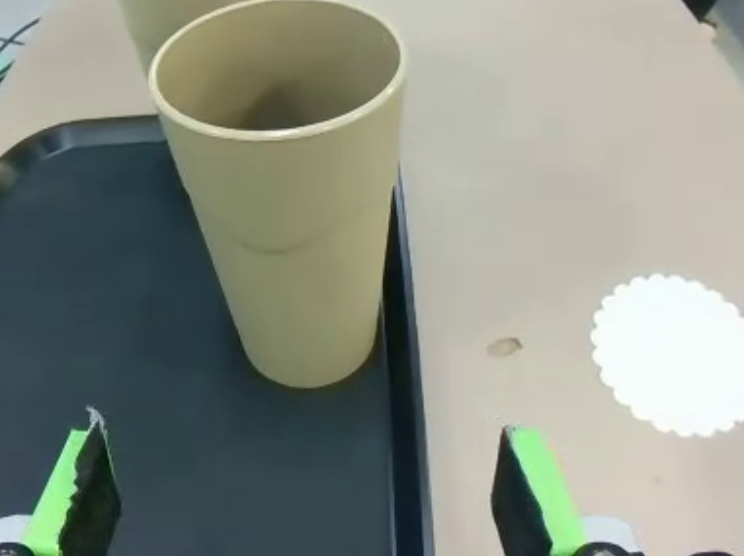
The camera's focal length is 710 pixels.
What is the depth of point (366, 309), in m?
0.29
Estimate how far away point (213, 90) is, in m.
0.27
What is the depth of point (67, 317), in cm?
36.3
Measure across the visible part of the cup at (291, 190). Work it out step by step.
Actual span ≈ 7.1 cm
Endpoints: (200, 221), (396, 156)
Span in pixels = sqrt((396 - 200)^2 + (221 - 156)^2) = 206 px
